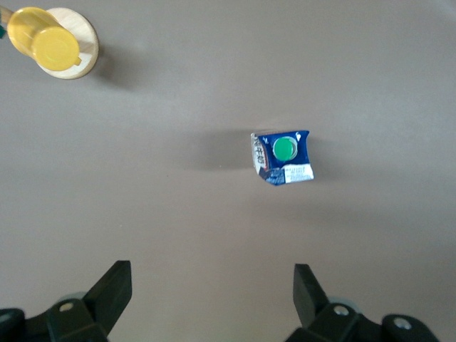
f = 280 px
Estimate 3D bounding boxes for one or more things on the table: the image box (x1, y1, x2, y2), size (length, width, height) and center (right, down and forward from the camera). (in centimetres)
- blue snack packet: [251, 130, 314, 186], [7.4, 7.2, 20.2], [7.8, -3.4, 47.2] cm

